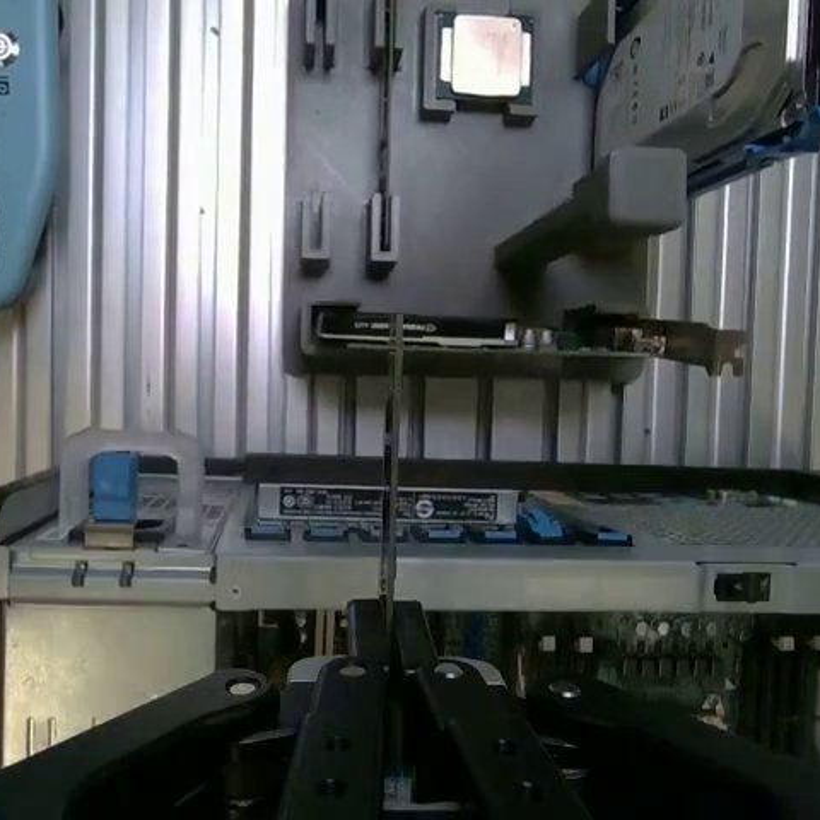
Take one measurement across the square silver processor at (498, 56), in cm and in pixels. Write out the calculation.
Real size ≈ 4.9 cm
Edges: (441, 56), (530, 56)
Size in pixels = 530 − 441 = 89 px
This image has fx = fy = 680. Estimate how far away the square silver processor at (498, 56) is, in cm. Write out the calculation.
Depth = focal length × real size ÷ size in pixels = 680 × 4.9 ÷ 89 = 37.4 cm
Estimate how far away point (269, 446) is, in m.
0.38
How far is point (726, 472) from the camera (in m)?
0.38
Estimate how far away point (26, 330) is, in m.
0.37
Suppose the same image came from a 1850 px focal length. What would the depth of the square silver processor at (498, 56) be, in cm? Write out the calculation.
Depth = focal length × real size ÷ size in pixels = 1850 × 4.9 ÷ 89 = 101.9 cm
